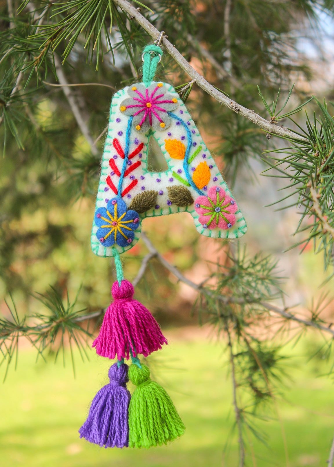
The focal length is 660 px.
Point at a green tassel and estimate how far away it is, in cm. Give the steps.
Position in the image: (151, 412)
Edge pixels: (136, 364), (159, 445)
Size in the image = sqrt((159 - 136)^2 + (445 - 364)^2) = 84 px
True size ≈ 4.3 cm
Depth = focal length * true size / size in the image = 660 * 4.3 / 84 = 33.8 cm
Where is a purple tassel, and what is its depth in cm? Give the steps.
Position in the image: (110, 412)
Edge pixels: (101, 445), (123, 363)
Size in the image = sqrt((123 - 101)^2 + (445 - 363)^2) = 85 px
True size ≈ 4.4 cm
Depth = focal length * true size / size in the image = 660 * 4.4 / 85 = 34.2 cm
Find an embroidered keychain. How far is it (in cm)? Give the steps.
Position in the image: (123, 233)
Edge pixels: (126, 446), (163, 34)
Size in the image = sqrt((163 - 126)^2 + (446 - 34)^2) = 414 px
True size ≈ 22.5 cm
Depth = focal length * true size / size in the image = 660 * 22.5 / 414 = 35.9 cm
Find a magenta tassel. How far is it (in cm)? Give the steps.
Position in the image: (127, 327)
Edge pixels: (122, 281), (129, 357)
Size in the image = sqrt((129 - 122)^2 + (357 - 281)^2) = 76 px
True size ≈ 4.0 cm
Depth = focal length * true size / size in the image = 660 * 4.0 / 76 = 34.7 cm
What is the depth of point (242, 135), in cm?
46.0
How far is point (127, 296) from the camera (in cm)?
35.5
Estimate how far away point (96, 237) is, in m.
0.354
